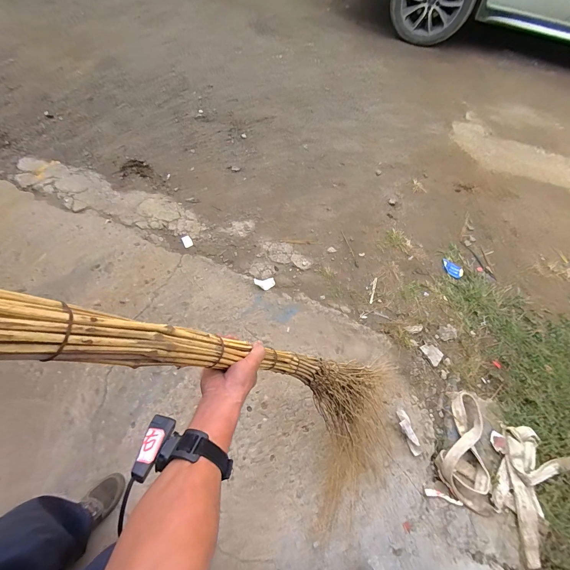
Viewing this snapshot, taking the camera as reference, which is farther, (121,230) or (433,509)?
(121,230)

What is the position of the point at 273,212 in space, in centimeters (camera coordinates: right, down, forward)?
(-6.7, -41.4, 175.0)

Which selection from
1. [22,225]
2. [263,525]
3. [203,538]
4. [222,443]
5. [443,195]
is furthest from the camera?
[443,195]

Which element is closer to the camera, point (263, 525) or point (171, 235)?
point (263, 525)

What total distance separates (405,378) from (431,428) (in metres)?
0.206

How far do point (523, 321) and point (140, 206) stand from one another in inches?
80.07

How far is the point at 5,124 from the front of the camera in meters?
1.719

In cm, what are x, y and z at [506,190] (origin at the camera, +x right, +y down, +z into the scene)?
(136.0, -57.7, 188.4)

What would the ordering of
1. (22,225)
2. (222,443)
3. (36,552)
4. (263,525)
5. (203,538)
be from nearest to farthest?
1. (203,538)
2. (222,443)
3. (36,552)
4. (263,525)
5. (22,225)

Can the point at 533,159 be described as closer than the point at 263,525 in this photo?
No

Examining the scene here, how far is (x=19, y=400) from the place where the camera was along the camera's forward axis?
44.19 inches

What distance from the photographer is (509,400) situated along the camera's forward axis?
51.30 inches

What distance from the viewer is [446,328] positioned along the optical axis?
4.794 feet

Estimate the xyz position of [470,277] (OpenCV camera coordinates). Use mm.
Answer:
(980, -39, 1618)

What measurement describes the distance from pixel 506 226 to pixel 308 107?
150.6 cm

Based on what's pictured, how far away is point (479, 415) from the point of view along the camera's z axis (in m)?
1.219

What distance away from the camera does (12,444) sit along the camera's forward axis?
3.357 ft

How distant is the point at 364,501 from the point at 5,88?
2.739 m

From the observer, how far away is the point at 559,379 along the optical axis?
135.0 cm

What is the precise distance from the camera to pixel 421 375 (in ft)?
4.401

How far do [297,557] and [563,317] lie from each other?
1.588 metres

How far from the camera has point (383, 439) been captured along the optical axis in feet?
3.809

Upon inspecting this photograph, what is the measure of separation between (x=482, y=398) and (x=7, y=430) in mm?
1793
